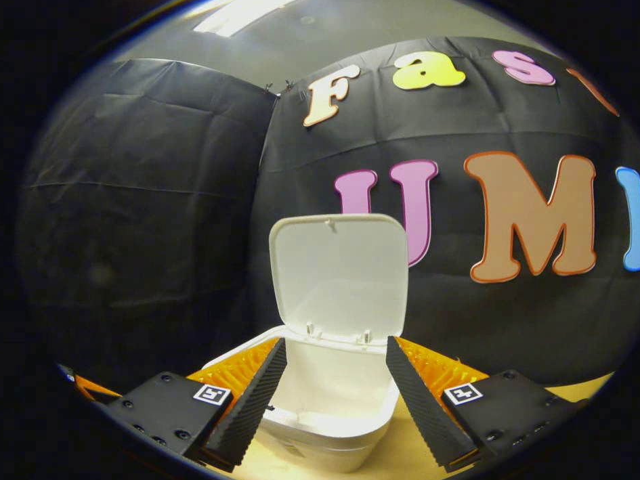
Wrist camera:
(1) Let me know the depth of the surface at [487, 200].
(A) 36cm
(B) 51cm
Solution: A
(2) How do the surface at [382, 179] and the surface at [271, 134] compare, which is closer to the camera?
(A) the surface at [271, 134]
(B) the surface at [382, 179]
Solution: B
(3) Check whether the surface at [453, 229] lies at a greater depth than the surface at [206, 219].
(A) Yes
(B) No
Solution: B
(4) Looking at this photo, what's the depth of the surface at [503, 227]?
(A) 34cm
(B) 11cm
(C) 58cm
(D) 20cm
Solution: A
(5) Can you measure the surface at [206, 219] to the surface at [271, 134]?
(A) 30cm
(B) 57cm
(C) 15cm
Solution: B
